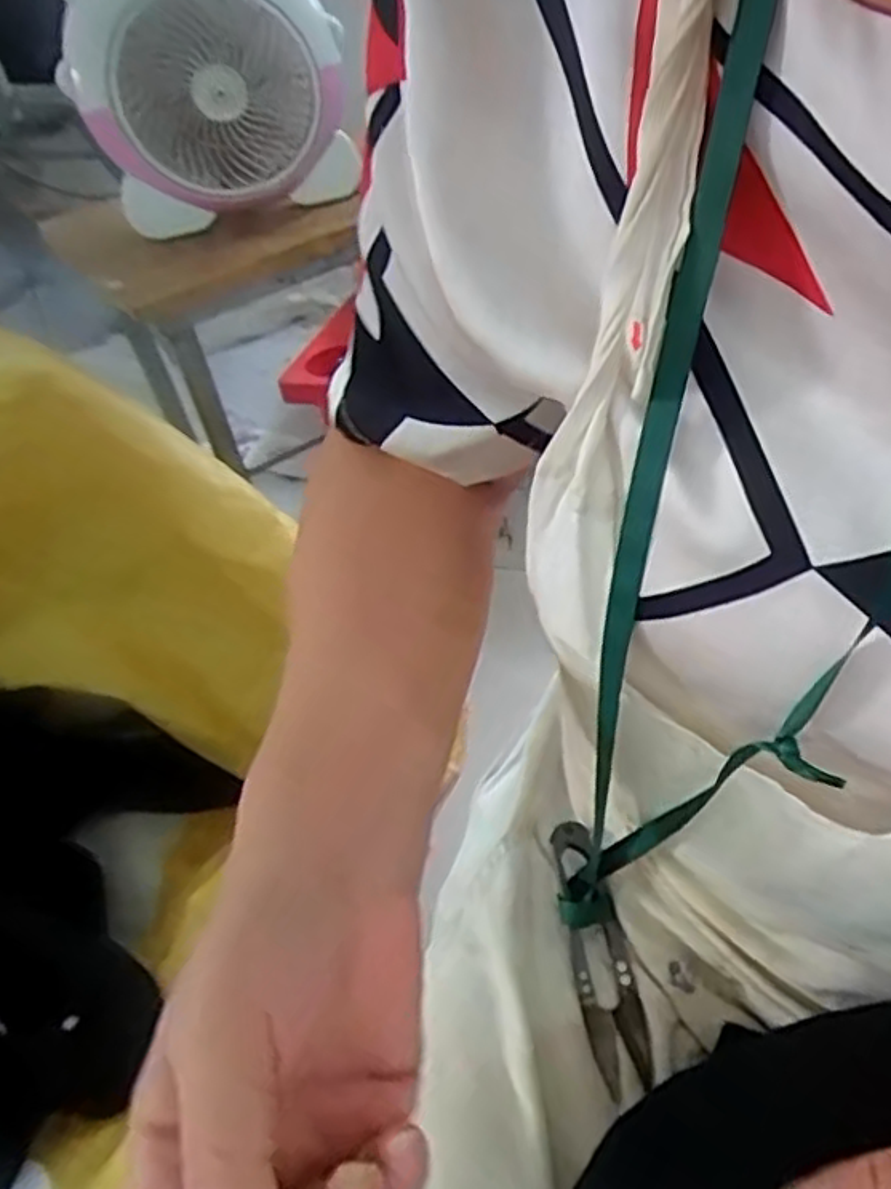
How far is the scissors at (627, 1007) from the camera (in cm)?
37.3
